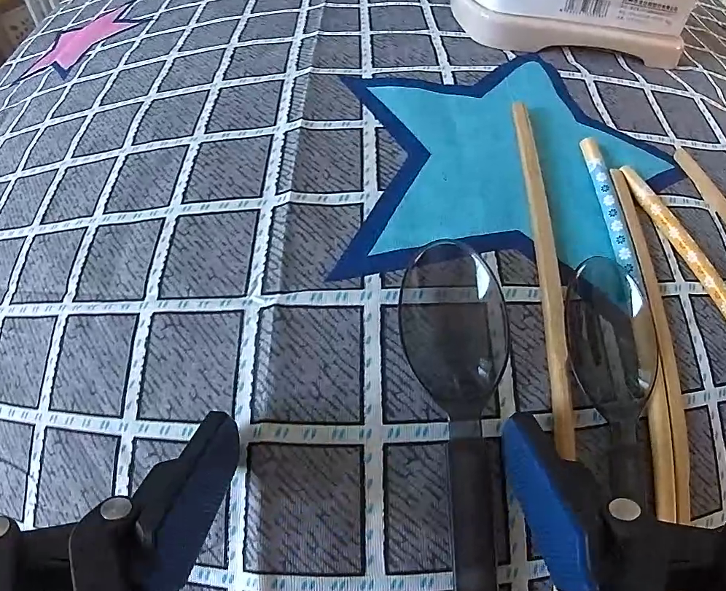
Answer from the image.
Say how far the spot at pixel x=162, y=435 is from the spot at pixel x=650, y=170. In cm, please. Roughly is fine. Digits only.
22

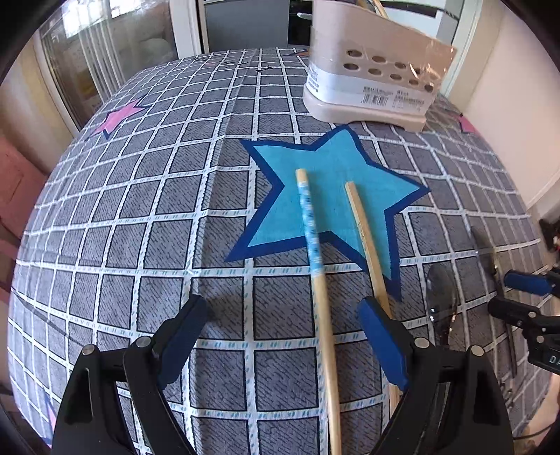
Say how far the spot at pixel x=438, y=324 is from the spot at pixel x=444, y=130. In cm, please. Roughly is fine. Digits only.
28

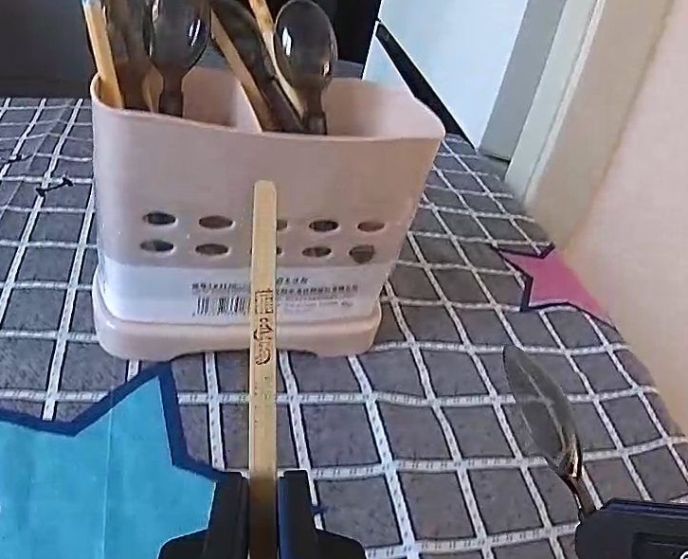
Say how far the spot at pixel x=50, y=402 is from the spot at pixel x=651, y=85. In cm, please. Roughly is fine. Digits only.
58

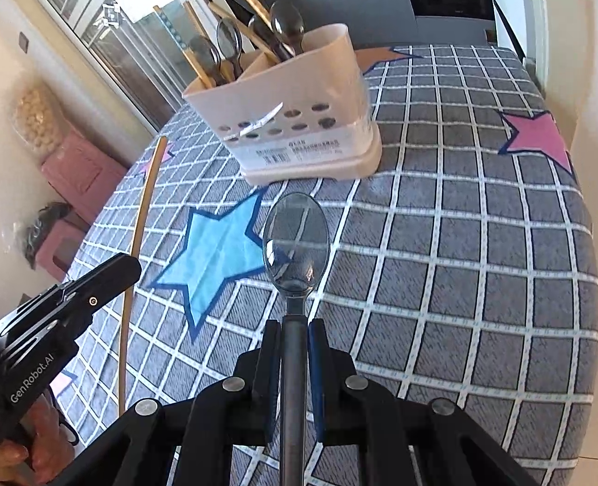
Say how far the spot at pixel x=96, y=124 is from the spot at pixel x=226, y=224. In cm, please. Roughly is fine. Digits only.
138

